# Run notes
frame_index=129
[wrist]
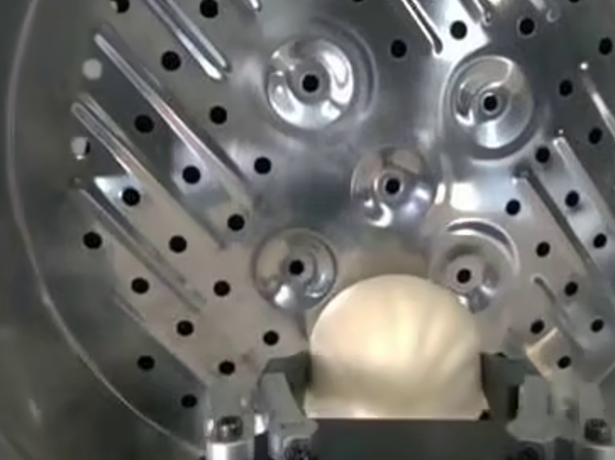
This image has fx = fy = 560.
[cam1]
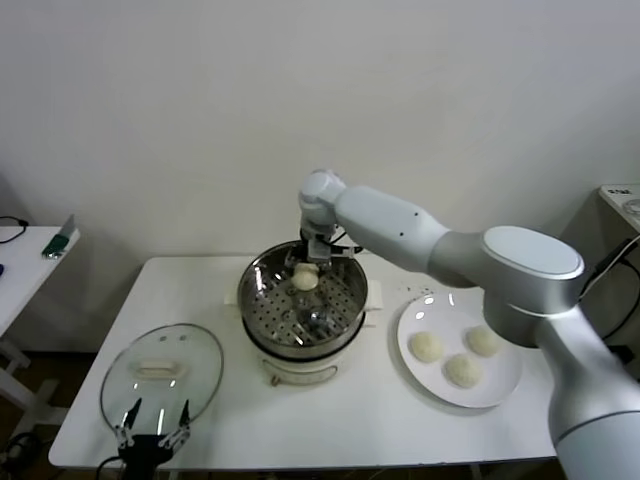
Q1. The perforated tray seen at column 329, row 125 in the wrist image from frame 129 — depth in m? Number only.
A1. 0.219

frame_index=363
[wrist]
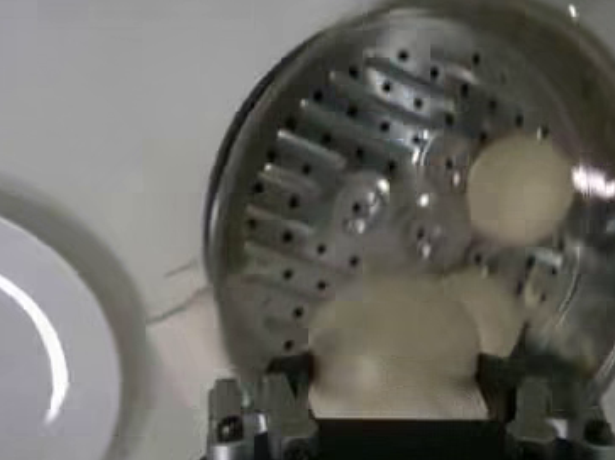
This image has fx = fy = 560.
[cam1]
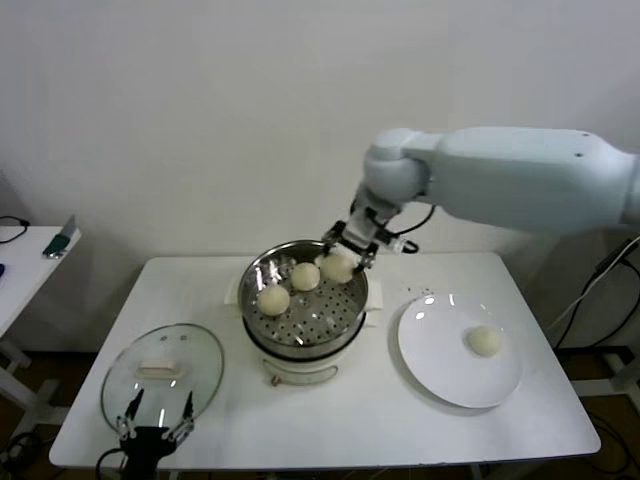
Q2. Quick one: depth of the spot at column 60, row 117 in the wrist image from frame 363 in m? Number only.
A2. 0.457

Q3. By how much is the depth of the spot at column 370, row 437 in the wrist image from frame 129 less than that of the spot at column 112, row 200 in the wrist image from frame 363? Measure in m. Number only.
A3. 0.317

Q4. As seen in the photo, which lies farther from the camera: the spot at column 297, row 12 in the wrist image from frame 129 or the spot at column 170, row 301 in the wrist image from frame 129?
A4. spot at column 170, row 301 in the wrist image from frame 129

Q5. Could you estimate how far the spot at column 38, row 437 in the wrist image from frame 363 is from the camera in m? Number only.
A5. 0.498

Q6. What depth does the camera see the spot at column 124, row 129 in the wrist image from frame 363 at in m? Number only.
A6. 0.468

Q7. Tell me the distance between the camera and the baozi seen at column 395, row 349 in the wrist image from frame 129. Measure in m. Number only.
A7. 0.223

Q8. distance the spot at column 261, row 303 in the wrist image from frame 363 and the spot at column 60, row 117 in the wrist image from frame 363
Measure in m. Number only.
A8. 0.228

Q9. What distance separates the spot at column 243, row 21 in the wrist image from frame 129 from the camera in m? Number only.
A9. 0.208

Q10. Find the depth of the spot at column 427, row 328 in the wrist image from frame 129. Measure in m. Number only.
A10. 0.225

